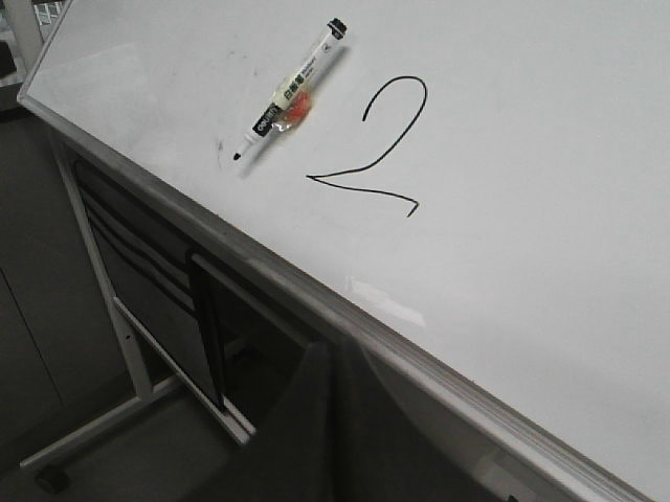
<question>Distance of pixel (x=204, y=278) from the lens? Give it in cm. Return JSON.</question>
<answer>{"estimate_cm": 63.0}</answer>
<question>hey which is further back, pixel (x=51, y=223) or pixel (x=131, y=149)
Return JSON.</question>
<answer>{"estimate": "pixel (x=51, y=223)"}</answer>
<question>Give the depth of pixel (x=557, y=233) relative to the camera. Give it in cm. Return JSON.</question>
<answer>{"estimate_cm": 27.6}</answer>
